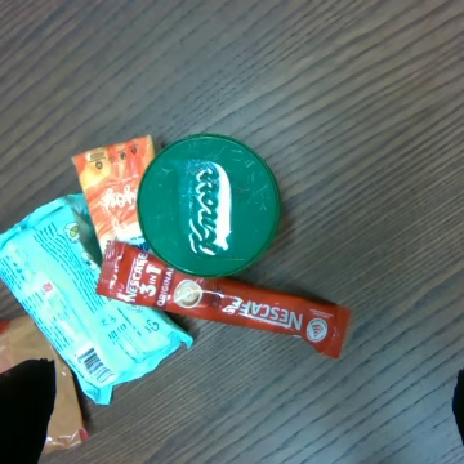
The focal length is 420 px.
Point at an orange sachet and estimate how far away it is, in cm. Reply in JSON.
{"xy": [112, 181], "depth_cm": 25.0}
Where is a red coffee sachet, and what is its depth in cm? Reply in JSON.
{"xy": [222, 299], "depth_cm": 25.1}
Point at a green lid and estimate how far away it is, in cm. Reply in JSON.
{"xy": [206, 205], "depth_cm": 19.1}
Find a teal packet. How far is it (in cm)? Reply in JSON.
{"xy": [75, 297], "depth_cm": 25.9}
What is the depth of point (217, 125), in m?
0.271
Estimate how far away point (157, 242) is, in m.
0.195
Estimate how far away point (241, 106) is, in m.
0.269
